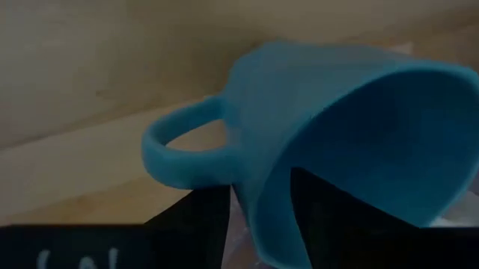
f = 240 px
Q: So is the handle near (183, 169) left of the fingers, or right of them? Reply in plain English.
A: Aligning the TCP with the handle near (183, 169) requires a shift to the left.
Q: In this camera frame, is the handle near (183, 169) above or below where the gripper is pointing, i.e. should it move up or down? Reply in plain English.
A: In the wrist camera image, pointing straight at the handle near (183, 169) requires the gripper to move up.
